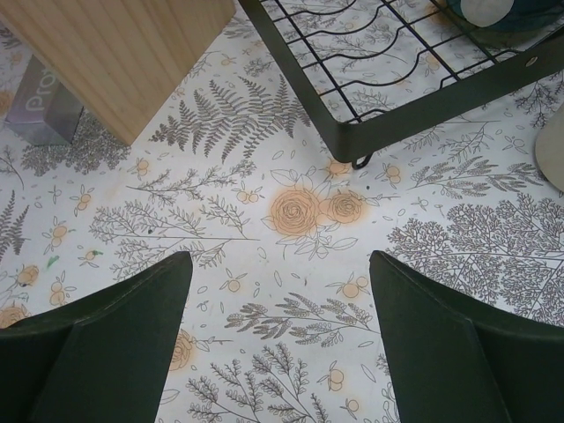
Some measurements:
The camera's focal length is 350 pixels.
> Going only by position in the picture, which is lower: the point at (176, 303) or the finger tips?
the point at (176, 303)
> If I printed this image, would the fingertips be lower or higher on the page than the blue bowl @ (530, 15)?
lower
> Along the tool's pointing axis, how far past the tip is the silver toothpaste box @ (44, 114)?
around 19.2 cm
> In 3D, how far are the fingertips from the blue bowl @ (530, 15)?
around 30.3 cm
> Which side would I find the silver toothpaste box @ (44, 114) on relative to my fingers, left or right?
left
